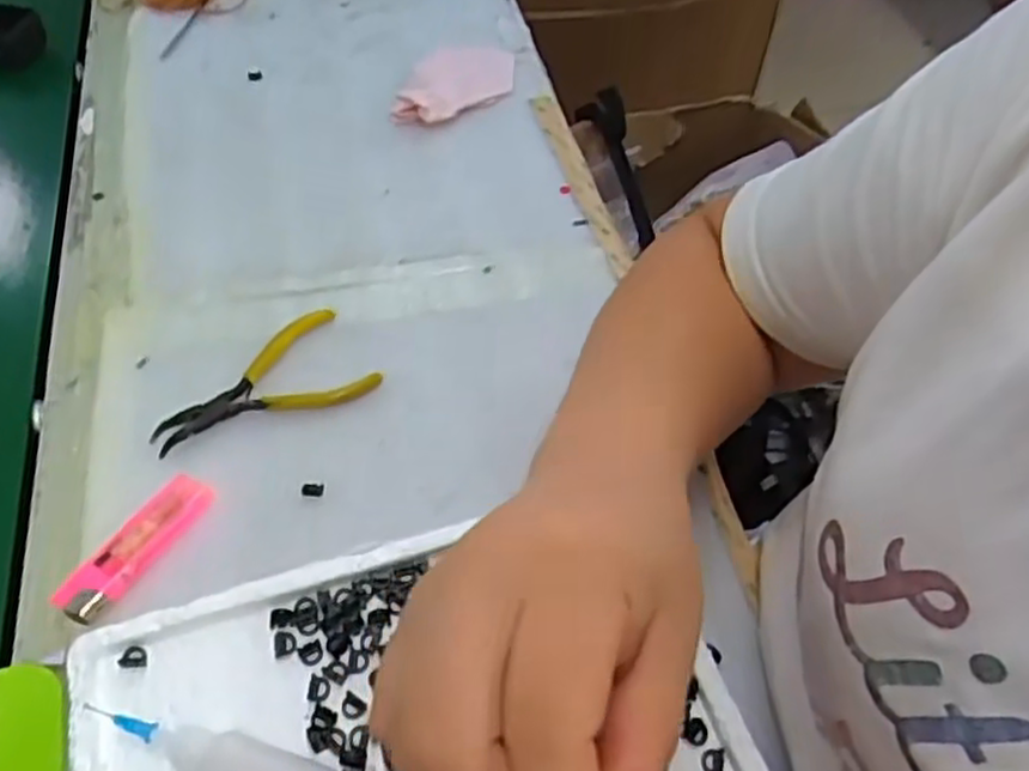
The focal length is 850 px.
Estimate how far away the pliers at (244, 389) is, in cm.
45.5
